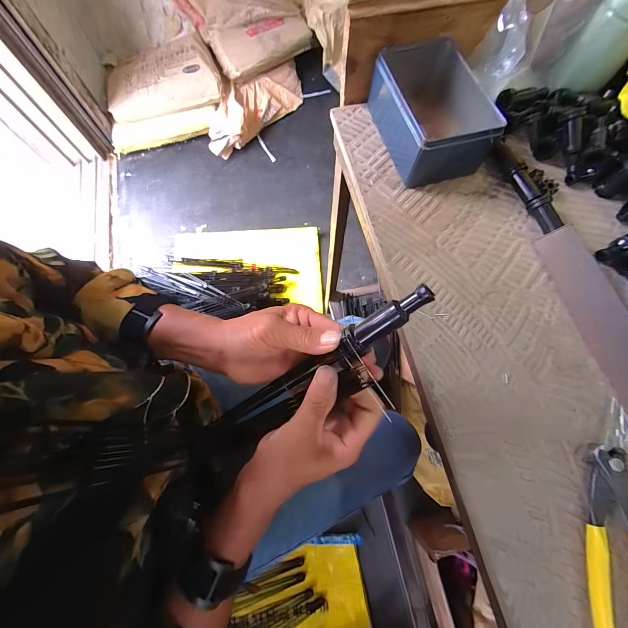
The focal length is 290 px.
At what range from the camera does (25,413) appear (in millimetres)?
154

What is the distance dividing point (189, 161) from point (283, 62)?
689mm

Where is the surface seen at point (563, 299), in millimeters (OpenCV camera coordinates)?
(260, -16, 305)

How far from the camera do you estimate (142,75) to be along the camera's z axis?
4.096 feet

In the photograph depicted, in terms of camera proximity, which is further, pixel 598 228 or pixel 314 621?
pixel 314 621

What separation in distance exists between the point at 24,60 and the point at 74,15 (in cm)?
48.7

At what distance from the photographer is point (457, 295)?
0.996 ft

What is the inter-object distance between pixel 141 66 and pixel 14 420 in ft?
5.690

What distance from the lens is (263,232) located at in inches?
48.68

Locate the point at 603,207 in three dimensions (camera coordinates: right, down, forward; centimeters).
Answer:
(34.1, -12.7, 34.2)

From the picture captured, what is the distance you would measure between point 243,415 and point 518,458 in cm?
25.3

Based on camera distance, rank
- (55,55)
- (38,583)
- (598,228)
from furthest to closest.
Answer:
(55,55), (598,228), (38,583)

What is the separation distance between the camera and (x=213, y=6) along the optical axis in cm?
125.3

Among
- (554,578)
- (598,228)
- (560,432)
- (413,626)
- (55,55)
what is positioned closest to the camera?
(554,578)

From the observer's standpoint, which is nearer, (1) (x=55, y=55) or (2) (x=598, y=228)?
(2) (x=598, y=228)

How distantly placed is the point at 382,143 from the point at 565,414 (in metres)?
0.355

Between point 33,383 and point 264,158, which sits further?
point 264,158

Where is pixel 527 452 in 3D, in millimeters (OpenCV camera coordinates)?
(186, 120, 258)

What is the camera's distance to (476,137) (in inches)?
11.65

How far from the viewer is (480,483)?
0.252 metres

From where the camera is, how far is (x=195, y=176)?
4.352 feet

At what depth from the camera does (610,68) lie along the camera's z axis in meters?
0.346

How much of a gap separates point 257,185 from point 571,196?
118.9 cm
